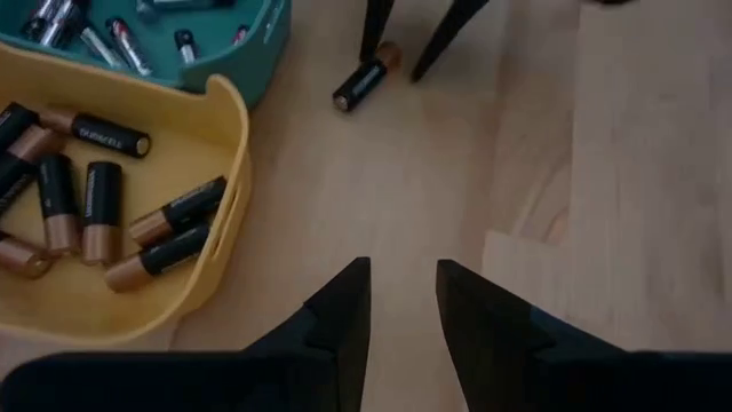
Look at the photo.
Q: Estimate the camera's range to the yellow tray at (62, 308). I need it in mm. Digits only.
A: 163
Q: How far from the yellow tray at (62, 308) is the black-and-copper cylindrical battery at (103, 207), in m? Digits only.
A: 0.047
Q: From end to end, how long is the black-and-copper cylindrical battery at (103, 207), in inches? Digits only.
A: 1.9
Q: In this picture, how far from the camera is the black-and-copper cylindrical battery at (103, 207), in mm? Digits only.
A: 168
